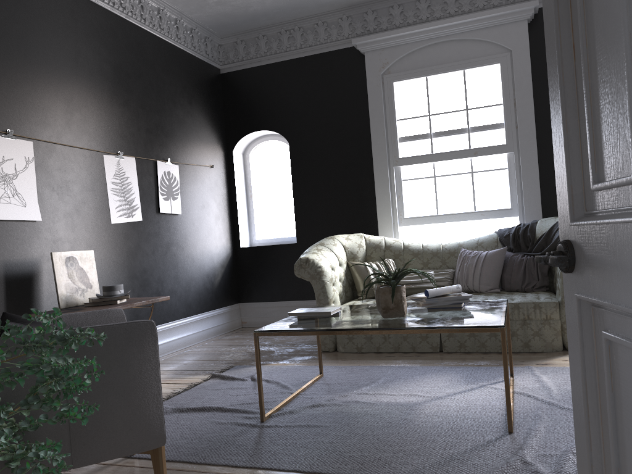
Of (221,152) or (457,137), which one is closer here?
(457,137)

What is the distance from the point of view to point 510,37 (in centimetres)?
604

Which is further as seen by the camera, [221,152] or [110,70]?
[221,152]

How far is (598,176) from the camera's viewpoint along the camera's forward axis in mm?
1139

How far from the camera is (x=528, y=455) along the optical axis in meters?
2.51

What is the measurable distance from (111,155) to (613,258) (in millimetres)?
5041

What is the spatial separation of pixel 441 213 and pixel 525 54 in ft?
6.42

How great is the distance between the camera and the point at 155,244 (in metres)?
5.84

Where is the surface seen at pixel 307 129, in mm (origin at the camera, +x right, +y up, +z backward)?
(-115, 1520, -7048)

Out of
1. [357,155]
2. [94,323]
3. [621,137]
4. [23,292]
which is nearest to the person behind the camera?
[621,137]

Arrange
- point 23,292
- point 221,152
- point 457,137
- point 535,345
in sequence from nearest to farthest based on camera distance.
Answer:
point 23,292 → point 535,345 → point 457,137 → point 221,152

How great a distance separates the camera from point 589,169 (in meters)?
1.16

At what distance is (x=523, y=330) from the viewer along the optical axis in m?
4.66

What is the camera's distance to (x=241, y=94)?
735 cm

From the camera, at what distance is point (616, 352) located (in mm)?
1123

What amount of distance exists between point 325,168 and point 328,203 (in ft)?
1.45

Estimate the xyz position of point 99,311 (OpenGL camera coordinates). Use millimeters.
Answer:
(-1149, -339, -2897)

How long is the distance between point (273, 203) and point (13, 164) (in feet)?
12.5

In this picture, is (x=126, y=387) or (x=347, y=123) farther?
(x=347, y=123)

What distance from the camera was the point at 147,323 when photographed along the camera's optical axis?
2.30 metres

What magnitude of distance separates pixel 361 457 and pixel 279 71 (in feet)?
18.4

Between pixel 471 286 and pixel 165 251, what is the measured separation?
10.7ft

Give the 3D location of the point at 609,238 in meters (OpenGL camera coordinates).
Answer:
(0.57, 0.02, -1.06)
